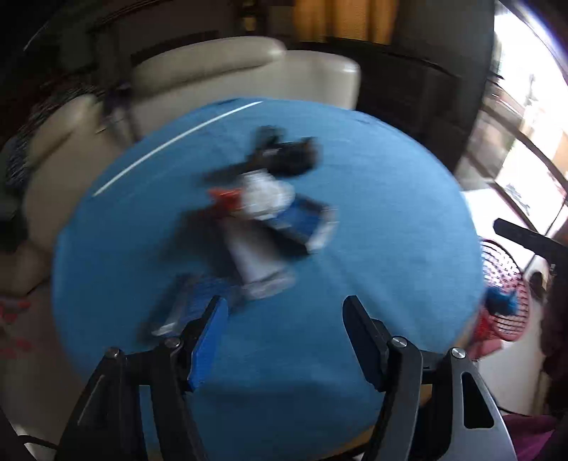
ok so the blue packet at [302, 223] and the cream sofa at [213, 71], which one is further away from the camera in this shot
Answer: the cream sofa
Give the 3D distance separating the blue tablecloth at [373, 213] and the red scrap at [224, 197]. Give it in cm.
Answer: 20.5 centimetres
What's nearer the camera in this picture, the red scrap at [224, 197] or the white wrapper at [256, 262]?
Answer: the white wrapper
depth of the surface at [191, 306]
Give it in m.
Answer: 0.187 metres
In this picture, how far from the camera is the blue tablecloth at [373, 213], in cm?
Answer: 29.0 centimetres
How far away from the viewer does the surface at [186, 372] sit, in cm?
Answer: 6.2 centimetres
